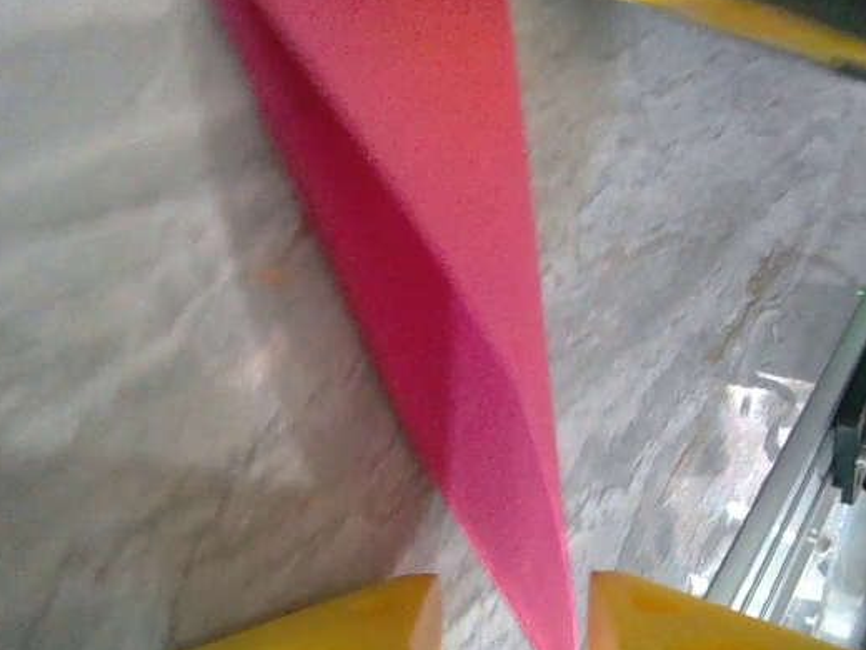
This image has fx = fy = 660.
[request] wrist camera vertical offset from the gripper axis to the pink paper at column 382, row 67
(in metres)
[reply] up 0.070
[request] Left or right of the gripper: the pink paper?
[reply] left
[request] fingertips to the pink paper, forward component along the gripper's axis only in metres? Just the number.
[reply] 0.006
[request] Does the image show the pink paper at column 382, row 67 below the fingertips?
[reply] no
